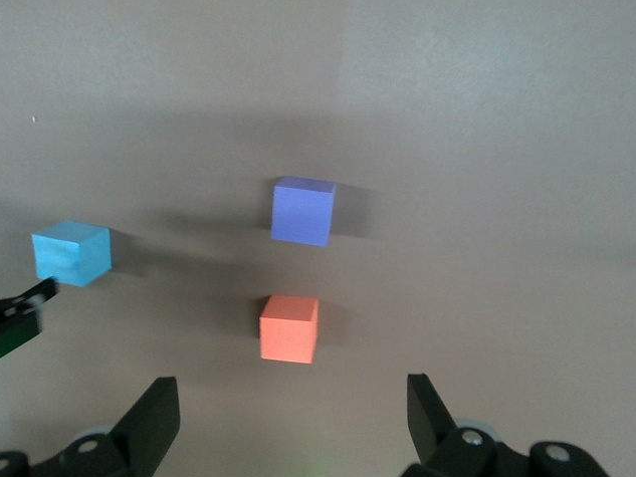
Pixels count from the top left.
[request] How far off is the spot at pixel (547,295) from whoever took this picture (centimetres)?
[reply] 47.2
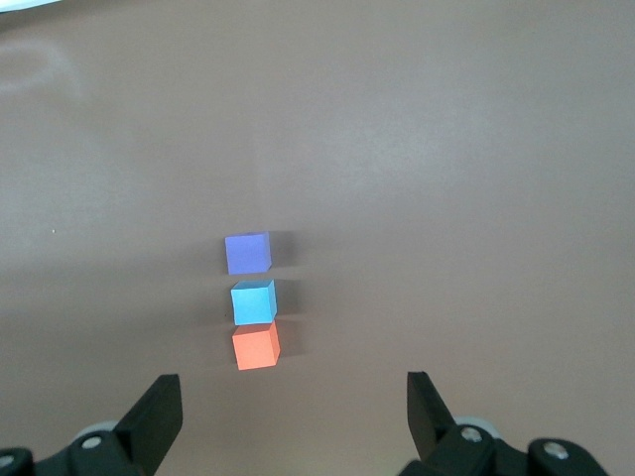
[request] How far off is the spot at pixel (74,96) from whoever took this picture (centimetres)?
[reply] 64.2
